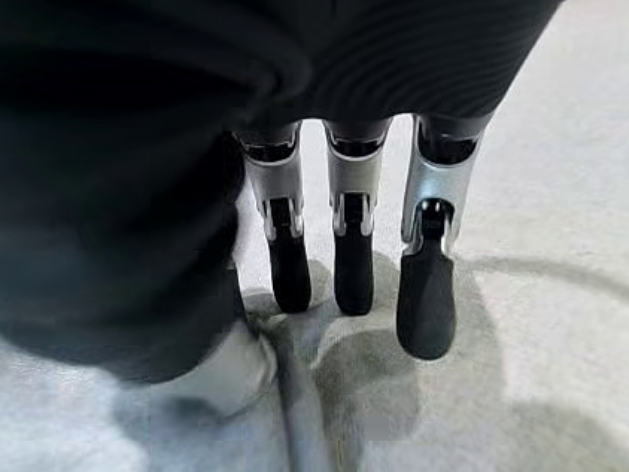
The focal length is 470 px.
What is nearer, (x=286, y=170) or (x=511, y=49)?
(x=511, y=49)

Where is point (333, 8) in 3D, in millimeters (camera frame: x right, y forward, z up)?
(3, 65, 31)

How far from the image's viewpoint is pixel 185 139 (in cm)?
6.2

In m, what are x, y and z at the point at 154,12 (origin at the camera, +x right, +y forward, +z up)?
(-0.017, 0.052, 0.024)

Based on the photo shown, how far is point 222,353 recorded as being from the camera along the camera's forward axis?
4.47 inches

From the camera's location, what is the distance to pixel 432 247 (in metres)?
0.12

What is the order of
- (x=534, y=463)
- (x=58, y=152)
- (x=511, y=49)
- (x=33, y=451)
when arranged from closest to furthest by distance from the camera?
(x=58, y=152) < (x=511, y=49) < (x=534, y=463) < (x=33, y=451)

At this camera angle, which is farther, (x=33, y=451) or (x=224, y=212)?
(x=33, y=451)

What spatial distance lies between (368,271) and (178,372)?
6.7cm

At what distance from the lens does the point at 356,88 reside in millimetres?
83

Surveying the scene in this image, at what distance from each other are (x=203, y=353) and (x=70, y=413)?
0.217ft

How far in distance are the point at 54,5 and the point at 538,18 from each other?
2.47 inches

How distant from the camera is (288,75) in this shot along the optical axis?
0.07m

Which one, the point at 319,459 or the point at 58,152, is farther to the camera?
the point at 319,459

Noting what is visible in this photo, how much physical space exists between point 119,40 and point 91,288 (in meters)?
0.04

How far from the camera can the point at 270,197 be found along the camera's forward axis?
142 millimetres

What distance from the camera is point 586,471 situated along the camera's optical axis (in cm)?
9.6

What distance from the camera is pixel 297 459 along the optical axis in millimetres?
113

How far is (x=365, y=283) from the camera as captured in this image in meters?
0.15

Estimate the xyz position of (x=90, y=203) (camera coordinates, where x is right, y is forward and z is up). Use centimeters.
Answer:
(-3.1, 6.5, 0.4)

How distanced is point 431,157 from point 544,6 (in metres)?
0.05

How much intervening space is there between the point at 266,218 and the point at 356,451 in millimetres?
71

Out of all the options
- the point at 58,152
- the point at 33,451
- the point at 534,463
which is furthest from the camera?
the point at 33,451
